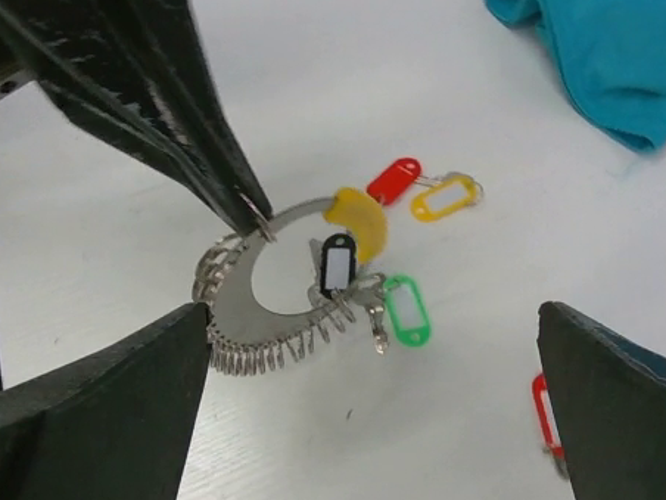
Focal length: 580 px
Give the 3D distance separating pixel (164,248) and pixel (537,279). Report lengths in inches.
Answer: It comes to 9.6 inches.
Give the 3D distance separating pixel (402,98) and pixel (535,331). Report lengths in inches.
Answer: It comes to 8.1 inches.
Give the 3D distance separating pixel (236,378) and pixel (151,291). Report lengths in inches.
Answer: It comes to 3.2 inches.
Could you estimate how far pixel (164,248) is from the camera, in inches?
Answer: I'd estimate 15.2 inches.
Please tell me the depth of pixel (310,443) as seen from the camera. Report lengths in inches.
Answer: Roughly 12.6 inches.
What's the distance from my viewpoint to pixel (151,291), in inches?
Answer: Its depth is about 14.7 inches.
